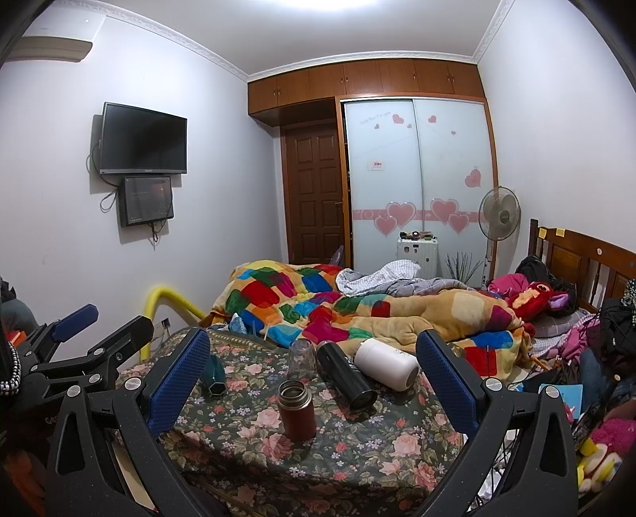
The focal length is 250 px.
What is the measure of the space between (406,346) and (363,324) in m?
0.209

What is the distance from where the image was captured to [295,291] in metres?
1.259

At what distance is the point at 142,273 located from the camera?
1308 millimetres

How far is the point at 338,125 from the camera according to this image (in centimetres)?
215.4

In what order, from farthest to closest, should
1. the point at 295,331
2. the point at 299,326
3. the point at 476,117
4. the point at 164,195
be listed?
the point at 476,117 → the point at 164,195 → the point at 299,326 → the point at 295,331

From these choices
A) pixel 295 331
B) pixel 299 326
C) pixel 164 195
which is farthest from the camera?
pixel 164 195

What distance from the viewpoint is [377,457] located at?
313 mm

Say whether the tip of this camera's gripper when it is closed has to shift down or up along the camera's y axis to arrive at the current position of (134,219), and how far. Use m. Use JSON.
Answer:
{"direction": "up", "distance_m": 0.292}

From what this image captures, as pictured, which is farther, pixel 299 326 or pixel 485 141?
pixel 485 141

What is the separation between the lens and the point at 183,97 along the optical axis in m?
1.453

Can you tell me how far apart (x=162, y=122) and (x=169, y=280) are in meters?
1.124

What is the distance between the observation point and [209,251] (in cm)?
198.8

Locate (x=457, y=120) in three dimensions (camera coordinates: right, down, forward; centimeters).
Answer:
(144.0, -139.7, 178.6)

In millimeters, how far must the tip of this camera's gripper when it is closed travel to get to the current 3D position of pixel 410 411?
431

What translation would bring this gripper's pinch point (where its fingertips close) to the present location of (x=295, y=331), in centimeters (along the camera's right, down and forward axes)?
(-5.6, 22.8, 79.5)

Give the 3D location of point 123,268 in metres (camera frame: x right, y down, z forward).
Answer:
(-1.127, 0.033, 1.168)

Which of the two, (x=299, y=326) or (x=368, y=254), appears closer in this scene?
(x=299, y=326)

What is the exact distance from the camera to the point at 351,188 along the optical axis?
7.667 feet

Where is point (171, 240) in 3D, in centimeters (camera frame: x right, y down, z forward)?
(-99.4, -16.0, 156.2)

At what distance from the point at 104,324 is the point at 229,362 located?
3.380 feet

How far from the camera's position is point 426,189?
208.5 centimetres

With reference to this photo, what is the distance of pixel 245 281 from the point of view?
117.4cm

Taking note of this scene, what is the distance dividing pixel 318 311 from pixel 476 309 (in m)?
0.631

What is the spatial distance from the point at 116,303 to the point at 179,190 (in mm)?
948

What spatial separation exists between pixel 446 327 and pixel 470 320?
0.091 m

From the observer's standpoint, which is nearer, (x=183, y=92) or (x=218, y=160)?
(x=183, y=92)

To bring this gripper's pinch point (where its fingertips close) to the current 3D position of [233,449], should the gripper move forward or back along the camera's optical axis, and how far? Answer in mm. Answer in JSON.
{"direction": "forward", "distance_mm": 219}
